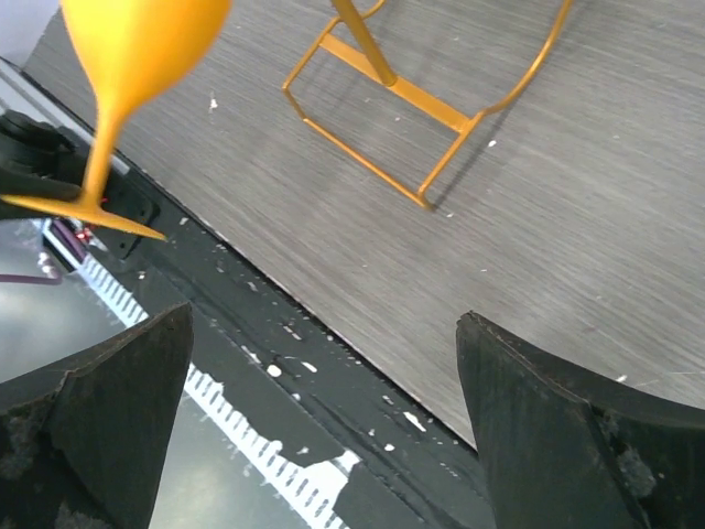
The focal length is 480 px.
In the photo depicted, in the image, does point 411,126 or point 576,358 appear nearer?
point 576,358

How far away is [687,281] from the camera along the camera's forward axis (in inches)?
12.17

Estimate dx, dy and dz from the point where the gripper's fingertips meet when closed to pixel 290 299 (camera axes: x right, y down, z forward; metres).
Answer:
(-0.044, 0.013, 0.265)

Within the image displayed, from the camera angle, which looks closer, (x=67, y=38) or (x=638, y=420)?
(x=638, y=420)

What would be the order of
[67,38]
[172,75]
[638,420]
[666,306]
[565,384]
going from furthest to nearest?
[67,38] → [666,306] → [172,75] → [565,384] → [638,420]

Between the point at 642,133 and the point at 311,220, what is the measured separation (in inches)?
9.95

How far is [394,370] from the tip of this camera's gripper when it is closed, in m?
0.23

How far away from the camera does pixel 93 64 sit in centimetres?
21.1

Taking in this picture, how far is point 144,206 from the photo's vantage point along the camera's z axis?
480mm

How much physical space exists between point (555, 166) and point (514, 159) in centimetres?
2.9

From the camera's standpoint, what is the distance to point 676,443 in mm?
56

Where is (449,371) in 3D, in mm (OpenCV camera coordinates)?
(71, 79, 353)

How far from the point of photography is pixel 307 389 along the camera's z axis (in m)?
0.39

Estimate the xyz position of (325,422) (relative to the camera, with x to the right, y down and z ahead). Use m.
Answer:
(-0.022, 0.127, 0.381)

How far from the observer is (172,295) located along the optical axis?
1.491ft

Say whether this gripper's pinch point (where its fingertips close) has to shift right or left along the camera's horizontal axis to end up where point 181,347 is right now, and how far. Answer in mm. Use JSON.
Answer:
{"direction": "left", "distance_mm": 40}

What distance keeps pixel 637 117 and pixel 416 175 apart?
155mm

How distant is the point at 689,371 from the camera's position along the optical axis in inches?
11.89

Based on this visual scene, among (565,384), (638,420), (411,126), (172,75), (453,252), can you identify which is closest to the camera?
(638,420)

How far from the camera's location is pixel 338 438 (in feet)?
1.23

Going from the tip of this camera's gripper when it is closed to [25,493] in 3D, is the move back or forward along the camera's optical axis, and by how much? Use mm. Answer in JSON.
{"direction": "back", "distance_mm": 82}

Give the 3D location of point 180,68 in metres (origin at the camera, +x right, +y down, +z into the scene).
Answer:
(-0.083, -0.094, 0.224)

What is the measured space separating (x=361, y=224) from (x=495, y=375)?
0.29 m

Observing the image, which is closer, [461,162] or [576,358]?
[576,358]

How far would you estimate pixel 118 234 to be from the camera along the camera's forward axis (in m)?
0.49

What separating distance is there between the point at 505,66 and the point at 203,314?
0.33 m

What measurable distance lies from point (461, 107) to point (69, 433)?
0.36m
